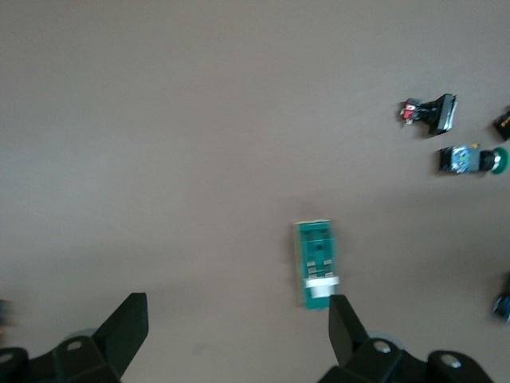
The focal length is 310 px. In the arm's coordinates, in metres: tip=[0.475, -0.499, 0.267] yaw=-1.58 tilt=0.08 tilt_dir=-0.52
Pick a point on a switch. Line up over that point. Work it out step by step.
Switch: at (316, 262)
Going straight down, the gripper lands at: (243, 235)
Gap right in the picture ≈ 0.095 m
Gap up in the picture ≈ -0.031 m
Picture right, in the arm's axes = (cos(yaw), sin(yaw)) = (cos(-1.58), sin(-1.58)) = (-0.009, -1.000)
Picture up, in the arm's axes = (-sin(yaw), cos(yaw)) = (1.000, -0.009)
Move = gap right × picture right + gap up × picture up = 0.095 × (-0.009, -1.000) + (-0.031) × (1.000, -0.009) = (-0.032, -0.095) m
New position = tip + move = (0.475, -0.499) + (-0.032, -0.095) = (0.443, -0.594) m
Distance to move = √((-0.032)² + (-0.095)²) = 0.100 m
Lined up already (within 0.02 m)? 0.100 ≥ 0.02, so no
